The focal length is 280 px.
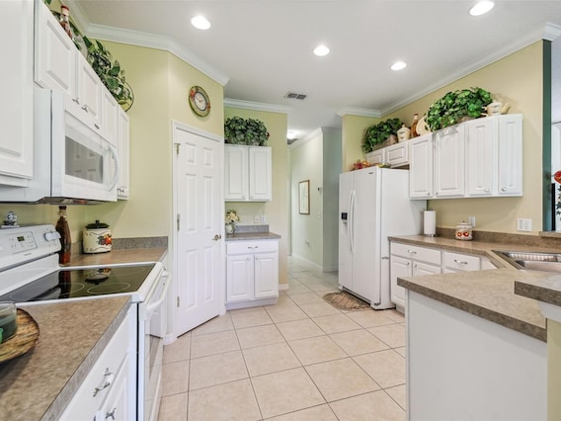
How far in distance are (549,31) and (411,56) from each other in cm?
111

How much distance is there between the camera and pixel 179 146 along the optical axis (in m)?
2.74

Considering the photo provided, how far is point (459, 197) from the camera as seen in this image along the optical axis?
9.30ft

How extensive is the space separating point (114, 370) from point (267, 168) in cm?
317

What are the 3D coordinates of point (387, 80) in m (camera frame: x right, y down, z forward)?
(1.33, -1.61, 3.38)

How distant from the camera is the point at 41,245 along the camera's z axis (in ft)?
5.19

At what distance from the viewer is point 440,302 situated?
1.10 m

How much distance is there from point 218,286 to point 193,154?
1.50 m

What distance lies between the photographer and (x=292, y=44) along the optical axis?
106 inches

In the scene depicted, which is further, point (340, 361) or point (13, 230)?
point (340, 361)

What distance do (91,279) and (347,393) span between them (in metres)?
1.75

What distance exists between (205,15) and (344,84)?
187cm

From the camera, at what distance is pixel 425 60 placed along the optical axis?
2.91 meters

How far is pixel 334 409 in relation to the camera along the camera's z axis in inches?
69.0

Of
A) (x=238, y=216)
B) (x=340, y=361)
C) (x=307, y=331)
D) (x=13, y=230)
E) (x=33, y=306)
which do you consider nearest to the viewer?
(x=33, y=306)

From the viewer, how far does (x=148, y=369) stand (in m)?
1.36

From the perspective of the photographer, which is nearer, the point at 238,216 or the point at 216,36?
the point at 216,36

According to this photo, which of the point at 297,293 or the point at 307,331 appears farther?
the point at 297,293

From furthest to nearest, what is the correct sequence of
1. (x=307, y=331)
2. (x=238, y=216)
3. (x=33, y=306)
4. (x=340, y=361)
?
(x=238, y=216), (x=307, y=331), (x=340, y=361), (x=33, y=306)

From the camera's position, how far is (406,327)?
1.29 metres

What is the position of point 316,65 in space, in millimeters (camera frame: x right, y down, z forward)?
(405, -1604, 3066)

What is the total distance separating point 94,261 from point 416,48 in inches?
132

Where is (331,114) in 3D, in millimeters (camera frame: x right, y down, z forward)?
(860, -1613, 4620)
